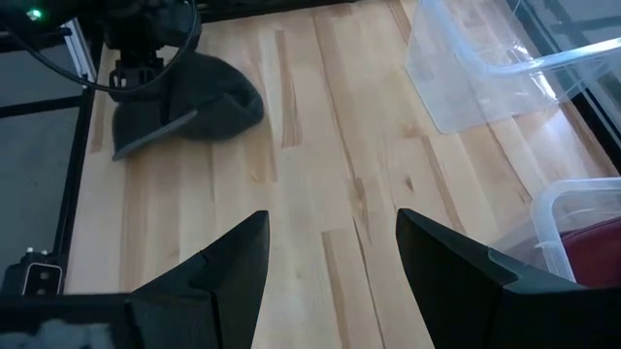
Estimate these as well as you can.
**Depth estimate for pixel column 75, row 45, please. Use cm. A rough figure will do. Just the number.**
49

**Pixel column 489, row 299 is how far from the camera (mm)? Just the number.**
60

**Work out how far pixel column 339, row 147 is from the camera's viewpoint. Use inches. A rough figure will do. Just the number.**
18

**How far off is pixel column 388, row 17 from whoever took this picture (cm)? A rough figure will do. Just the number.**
56

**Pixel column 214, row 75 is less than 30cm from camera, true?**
Nope

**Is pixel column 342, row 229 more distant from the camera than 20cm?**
Yep

